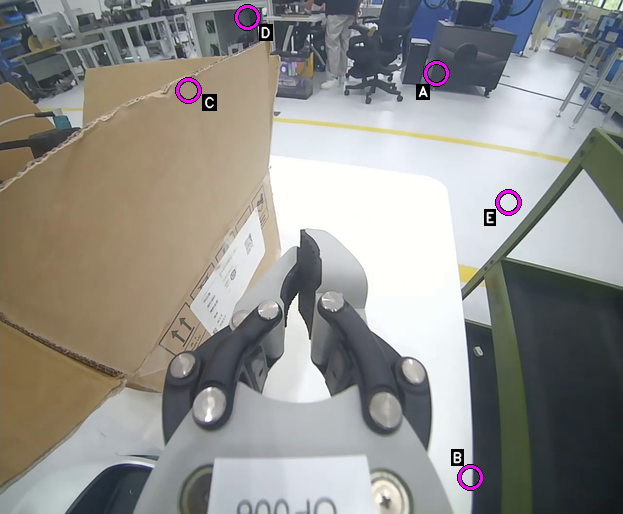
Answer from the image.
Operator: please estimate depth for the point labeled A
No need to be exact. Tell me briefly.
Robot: 2563 millimetres or so.
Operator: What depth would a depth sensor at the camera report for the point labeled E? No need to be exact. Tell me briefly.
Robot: Depth: 1469 millimetres.
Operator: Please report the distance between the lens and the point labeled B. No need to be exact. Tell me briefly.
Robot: Around 208 millimetres.
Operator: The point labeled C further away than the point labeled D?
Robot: no
